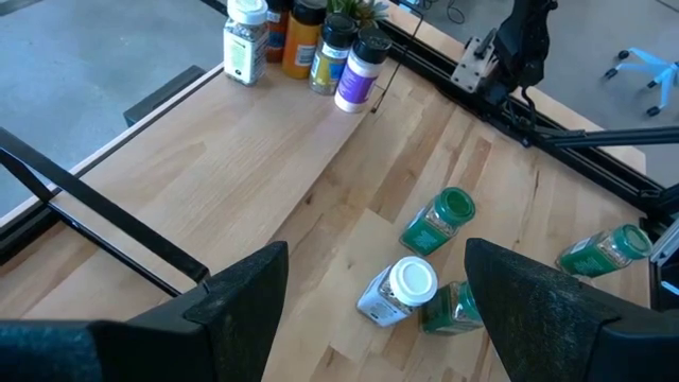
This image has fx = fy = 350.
(1) does the gripper need to shift left to line up with the shelf board seen at (x=213, y=159)
Solution: yes
(2) I need the approach-axis distance from the fingertips to the shelf board seen at (x=213, y=159). Give it in millimeters.
Solution: 293mm
